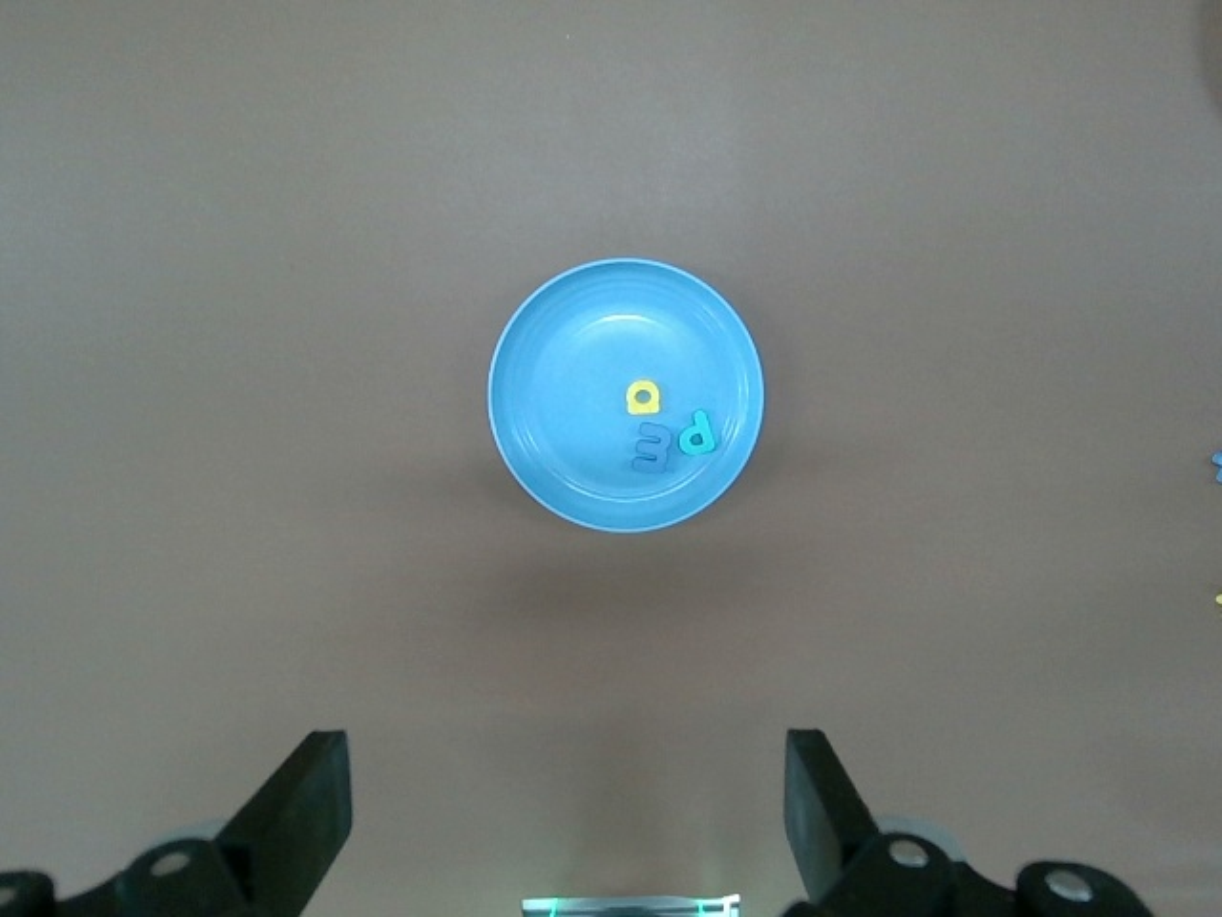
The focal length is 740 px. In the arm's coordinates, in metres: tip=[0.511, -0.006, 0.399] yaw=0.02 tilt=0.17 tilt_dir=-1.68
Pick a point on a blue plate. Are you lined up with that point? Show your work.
Blue plate: at (625, 381)
Where the gripper would land: (614, 411)
Gap right in the image: about 0.008 m
Gap up in the image: about 0.022 m
Image right, in the arm's axes = (cos(yaw), sin(yaw)) = (cos(0.02), sin(0.02)) = (1.000, 0.020)
Image up, in the arm's axes = (-sin(yaw), cos(yaw)) = (-0.020, 1.000)
Move = gap right * image right + gap up * image up = 0.008 * (1.000, 0.020) + 0.022 * (-0.020, 1.000) = (0.008, 0.022) m
Goal = tip + move = (0.511, -0.006) + (0.008, 0.022) = (0.519, 0.016) m
Distance to move = sqrt(0.008^2 + 0.022^2) = 0.023 m
Lined up (within 0.02 m)? 0.023 >= 0.02, so no
